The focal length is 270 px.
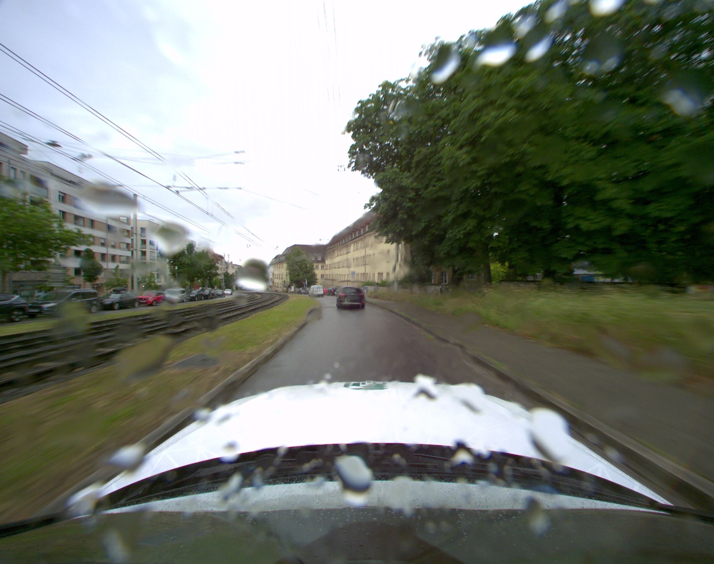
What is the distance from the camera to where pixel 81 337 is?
8.87 m

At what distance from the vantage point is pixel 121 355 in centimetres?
650

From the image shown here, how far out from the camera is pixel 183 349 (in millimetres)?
6016

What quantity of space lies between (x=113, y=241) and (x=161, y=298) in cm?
4017

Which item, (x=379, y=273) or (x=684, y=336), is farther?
(x=379, y=273)

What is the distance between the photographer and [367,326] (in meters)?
9.75

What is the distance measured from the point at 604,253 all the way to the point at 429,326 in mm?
7796

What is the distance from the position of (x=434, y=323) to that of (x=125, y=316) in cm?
1599

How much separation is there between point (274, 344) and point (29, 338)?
9.74 meters

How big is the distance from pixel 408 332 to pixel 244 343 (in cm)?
479

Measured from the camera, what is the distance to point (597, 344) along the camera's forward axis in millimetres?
4752

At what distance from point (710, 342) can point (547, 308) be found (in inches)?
107

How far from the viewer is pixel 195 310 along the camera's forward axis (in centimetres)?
1934

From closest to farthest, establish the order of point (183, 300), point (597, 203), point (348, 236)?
point (597, 203) < point (183, 300) < point (348, 236)

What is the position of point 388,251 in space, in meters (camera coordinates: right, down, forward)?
(4.78, -5.05, 47.71)

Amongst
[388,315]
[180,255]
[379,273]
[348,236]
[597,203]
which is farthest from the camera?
[348,236]

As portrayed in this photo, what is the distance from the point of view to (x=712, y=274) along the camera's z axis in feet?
53.7

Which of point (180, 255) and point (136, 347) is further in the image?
point (180, 255)

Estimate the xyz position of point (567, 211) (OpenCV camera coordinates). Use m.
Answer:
(7.87, -2.62, 10.21)

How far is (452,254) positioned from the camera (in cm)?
1441

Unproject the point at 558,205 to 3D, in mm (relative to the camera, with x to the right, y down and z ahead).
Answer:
(8723, -3276, 11885)

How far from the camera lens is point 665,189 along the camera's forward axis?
345 inches

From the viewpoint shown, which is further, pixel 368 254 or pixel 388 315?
pixel 368 254
